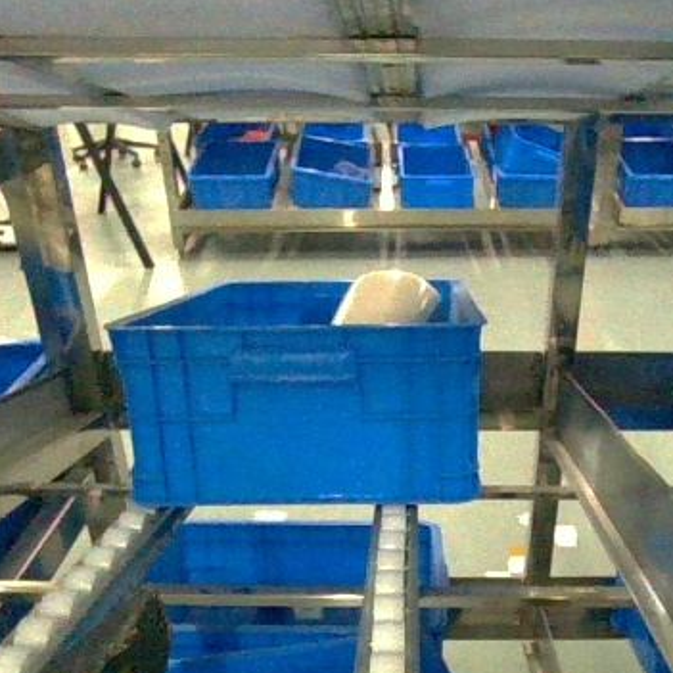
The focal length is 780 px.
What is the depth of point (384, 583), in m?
0.582
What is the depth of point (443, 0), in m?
0.362
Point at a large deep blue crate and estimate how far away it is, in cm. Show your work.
Location: (259, 401)
Edges: (128, 395), (477, 390)
Size in pixels = sqrt((477 - 128)^2 + (395 - 390)^2) = 349 px
Physical size ≈ 29.7 cm
Depth = focal length * physical size / size in pixels = 780 * 29.7 / 349 = 66.4 cm
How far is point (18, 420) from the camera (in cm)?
90.8
